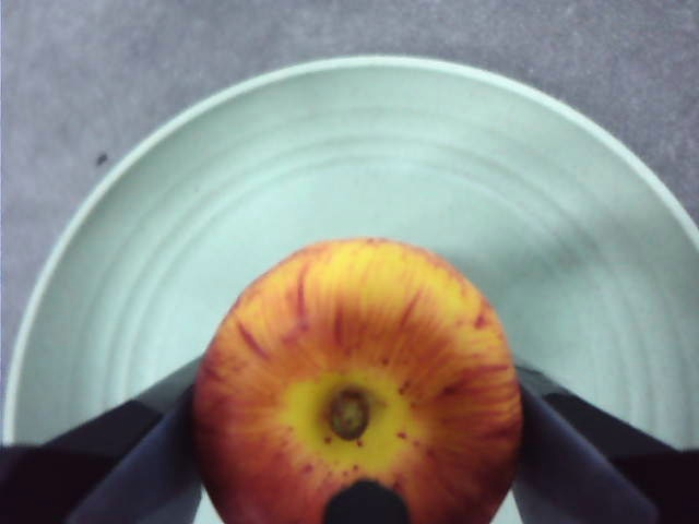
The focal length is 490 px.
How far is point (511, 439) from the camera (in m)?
0.093
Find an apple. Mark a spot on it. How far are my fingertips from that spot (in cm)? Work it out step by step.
Where the fingertips would meet: at (357, 355), depth ≈ 13.4 cm
Apple: at (357, 365), depth ≈ 8.8 cm
Forward = object depth - fingertip depth = 8.8 - 13.4 = -4.6 cm
Right of the fingertips ≈ 0.0 cm
Down from the fingertips ≈ -0.7 cm
Total distance = √(forward² + right² + down²) = √((-4.6)² + 0.0² + (-0.7)²) = 4.7 cm
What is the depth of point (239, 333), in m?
0.092
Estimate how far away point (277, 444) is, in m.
0.087
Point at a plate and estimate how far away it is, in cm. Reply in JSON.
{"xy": [450, 158], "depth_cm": 16.5}
